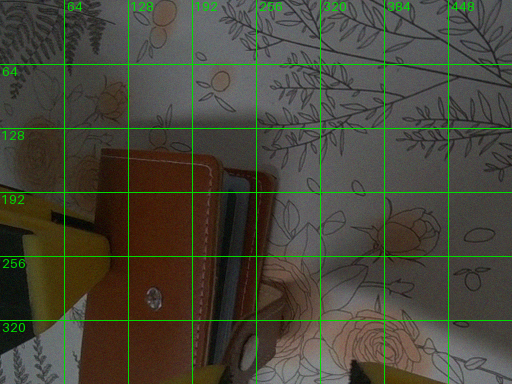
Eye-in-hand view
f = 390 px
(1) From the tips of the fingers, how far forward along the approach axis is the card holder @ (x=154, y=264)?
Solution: ~0.051 m
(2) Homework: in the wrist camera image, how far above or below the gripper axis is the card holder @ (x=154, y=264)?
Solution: up 0.003 m
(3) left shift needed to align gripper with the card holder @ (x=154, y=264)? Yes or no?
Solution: yes
